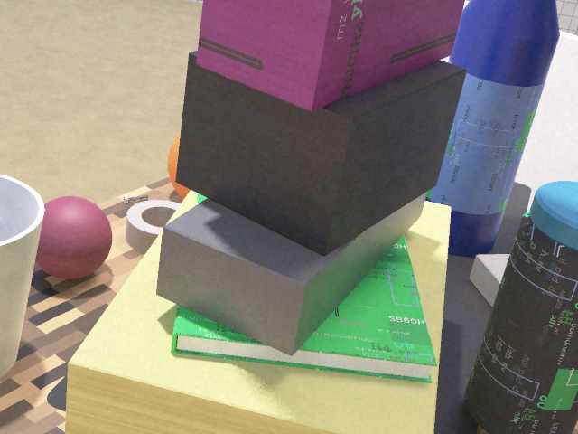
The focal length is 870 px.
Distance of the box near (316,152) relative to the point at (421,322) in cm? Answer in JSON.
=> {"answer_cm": 11.3}
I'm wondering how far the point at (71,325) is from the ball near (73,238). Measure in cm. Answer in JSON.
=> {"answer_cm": 5.7}
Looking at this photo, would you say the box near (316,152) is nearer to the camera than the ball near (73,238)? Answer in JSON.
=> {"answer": true}
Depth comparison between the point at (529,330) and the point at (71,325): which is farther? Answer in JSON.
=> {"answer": "point at (71,325)"}
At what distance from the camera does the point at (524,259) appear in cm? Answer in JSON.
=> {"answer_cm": 47.7}
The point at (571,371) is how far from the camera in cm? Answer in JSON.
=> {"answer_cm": 48.6}
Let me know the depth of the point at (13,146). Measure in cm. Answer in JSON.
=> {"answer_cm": 217.6}
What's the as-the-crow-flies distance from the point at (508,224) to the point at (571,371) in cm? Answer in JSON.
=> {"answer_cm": 30.8}
